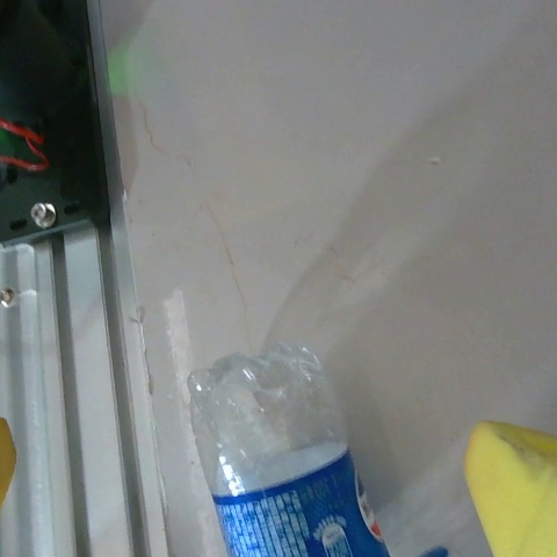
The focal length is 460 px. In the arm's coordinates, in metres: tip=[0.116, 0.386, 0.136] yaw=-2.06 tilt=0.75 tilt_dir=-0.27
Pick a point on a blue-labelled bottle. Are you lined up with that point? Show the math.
Blue-labelled bottle: pixel (288, 499)
Spot straight below the gripper: (279, 424)
Gap right in the image: about 0.004 m
Gap up in the image: about -0.024 m
Image right, in the arm's axes = (cos(yaw), sin(yaw)) = (cos(-2.06), sin(-2.06)) = (-0.470, -0.883)
Image up, in the arm's axes = (-sin(yaw), cos(yaw)) = (0.883, -0.470)
Move = gap right * image right + gap up * image up = 0.004 * (-0.470, -0.883) + (-0.024) * (0.883, -0.470) = (-0.023, 0.008) m
New position = tip + move = (0.116, 0.386) + (-0.023, 0.008) = (0.093, 0.394) m
Length of the move = sqrt((-0.023)^2 + 0.008^2) = 0.024 m
Lined up (within 0.02 m)? 0.024 >= 0.02, so no
